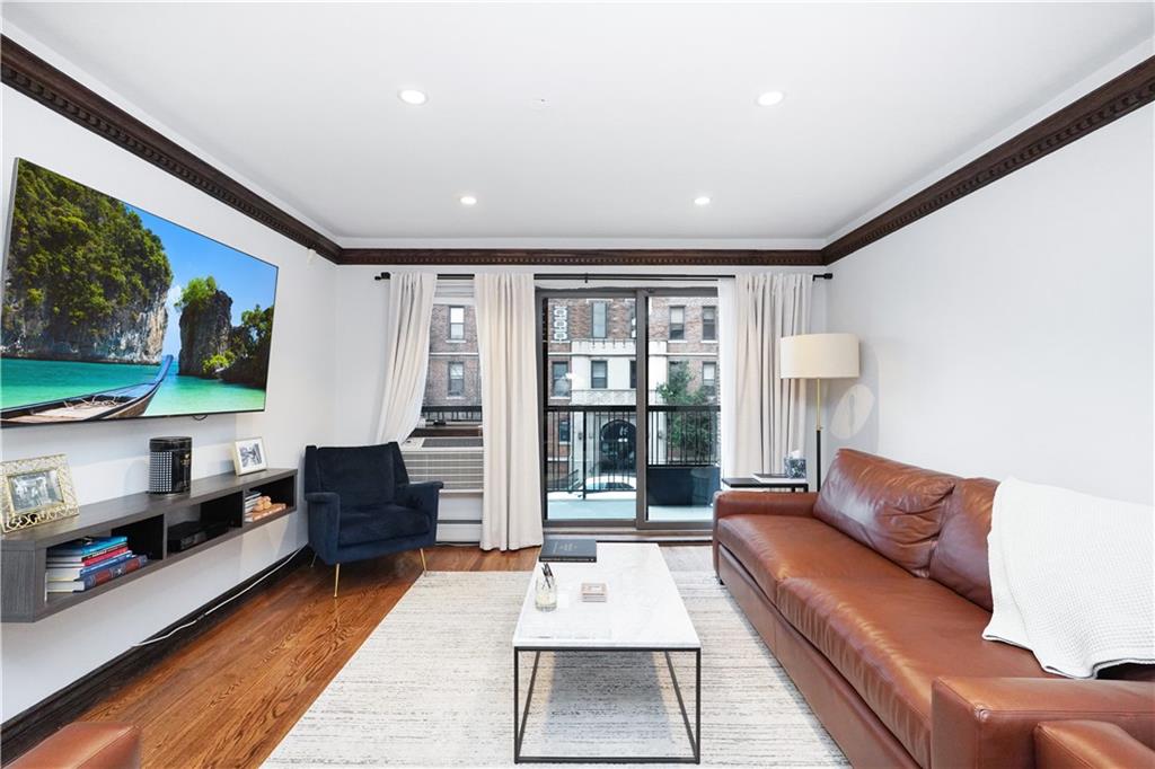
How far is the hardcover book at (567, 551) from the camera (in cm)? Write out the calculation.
Endpoints: (540, 550), (597, 550)
True span ~ 29.6 cm
Apparent span = 597 - 540 = 57 px
Focal length ~ 510 px
Distance = focal length * true span / apparent span = 510 * 29.6 / 57 = 264.8 cm
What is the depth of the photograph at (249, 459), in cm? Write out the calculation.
Endpoints: (245, 439), (252, 473)
True span ~ 19.1 cm
Apparent span = sqrt((252 - 245)**2 + (473 - 439)**2) = 35 px
Distance = focal length * true span / apparent span = 510 * 19.1 / 35 = 278.3 cm
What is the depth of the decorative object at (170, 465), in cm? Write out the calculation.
Endpoints: (169, 436), (169, 494)
True span ~ 25.8 cm
Apparent span = 494 - 436 = 58 px
Distance = focal length * true span / apparent span = 510 * 25.8 / 58 = 226.9 cm
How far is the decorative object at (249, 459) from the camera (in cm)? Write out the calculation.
Endpoints: (245, 439), (252, 473)
True span ~ 19.0 cm
Apparent span = sqrt((252 - 245)**2 + (473 - 439)**2) = 35 px
Distance = focal length * true span / apparent span = 510 * 19.0 / 35 = 276.9 cm
